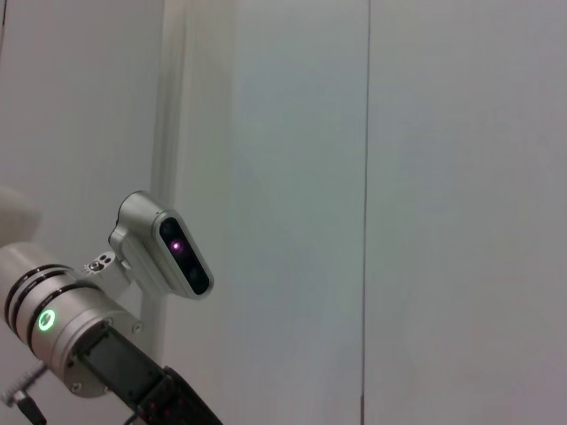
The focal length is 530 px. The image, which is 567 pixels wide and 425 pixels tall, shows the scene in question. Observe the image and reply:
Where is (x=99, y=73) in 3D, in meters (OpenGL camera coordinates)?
(-0.452, 0.335, -1.288)

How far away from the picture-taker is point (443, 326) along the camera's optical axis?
51.6 centimetres

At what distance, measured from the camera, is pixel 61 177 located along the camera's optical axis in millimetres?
1282

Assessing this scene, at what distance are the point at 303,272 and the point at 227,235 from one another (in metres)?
0.241

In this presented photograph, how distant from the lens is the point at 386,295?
22.82 inches

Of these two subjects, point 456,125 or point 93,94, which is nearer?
point 456,125

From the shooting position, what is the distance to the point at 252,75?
864mm

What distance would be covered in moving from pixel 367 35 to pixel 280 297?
36.2 centimetres

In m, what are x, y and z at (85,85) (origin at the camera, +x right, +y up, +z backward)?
(-0.485, 0.307, -1.286)

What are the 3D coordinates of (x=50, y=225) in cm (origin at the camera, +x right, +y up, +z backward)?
(-56.4, -2.6, -127.4)

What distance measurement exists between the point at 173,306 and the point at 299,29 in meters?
0.617

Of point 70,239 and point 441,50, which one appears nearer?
point 441,50

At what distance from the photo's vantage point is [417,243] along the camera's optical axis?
549 millimetres

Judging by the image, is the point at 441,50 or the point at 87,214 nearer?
the point at 441,50

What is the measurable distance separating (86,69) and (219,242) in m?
0.635

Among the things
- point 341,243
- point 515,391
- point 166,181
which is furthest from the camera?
point 166,181

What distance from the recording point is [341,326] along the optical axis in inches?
25.09

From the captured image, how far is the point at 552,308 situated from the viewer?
1.412 ft

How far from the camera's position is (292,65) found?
2.515 ft

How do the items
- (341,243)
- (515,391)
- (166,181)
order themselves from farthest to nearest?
(166,181) → (341,243) → (515,391)

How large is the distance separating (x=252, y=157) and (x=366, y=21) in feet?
0.950

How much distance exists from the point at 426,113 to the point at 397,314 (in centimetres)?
21.1

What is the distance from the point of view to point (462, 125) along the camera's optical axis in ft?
1.688
